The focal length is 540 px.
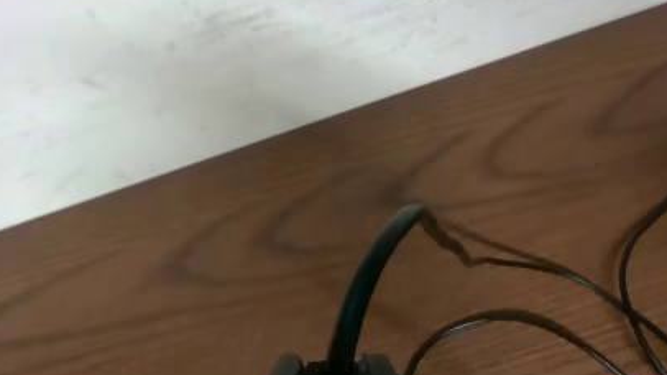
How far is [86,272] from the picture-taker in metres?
0.474

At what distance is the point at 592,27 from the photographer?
0.523 m

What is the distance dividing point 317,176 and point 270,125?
2.68 inches

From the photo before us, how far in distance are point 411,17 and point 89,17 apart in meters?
0.244

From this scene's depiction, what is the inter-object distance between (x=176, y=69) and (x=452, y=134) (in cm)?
24.5

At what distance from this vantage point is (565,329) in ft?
1.282

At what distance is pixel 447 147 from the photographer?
1.578 ft

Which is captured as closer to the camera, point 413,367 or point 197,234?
point 413,367

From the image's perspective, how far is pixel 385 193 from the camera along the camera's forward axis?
0.468m

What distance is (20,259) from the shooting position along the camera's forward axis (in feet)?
1.609

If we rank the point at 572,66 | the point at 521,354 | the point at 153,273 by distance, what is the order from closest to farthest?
the point at 521,354 → the point at 153,273 → the point at 572,66

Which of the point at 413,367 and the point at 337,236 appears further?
the point at 337,236

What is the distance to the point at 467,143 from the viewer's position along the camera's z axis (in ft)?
1.575

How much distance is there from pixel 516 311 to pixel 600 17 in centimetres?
30.6

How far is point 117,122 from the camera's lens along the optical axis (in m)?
0.442

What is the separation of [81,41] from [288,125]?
0.198 metres

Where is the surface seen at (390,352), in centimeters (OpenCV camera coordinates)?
(4.3, 12.5, 40.2)

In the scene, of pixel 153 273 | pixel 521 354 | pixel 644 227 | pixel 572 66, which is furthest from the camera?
pixel 572 66

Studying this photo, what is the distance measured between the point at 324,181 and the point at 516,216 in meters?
0.168

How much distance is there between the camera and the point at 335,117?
515 millimetres

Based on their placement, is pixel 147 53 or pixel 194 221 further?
pixel 194 221

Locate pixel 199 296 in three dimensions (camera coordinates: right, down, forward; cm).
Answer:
(-11.2, 9.2, 44.7)

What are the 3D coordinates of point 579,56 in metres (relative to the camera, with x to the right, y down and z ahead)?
(0.234, -0.124, 0.508)
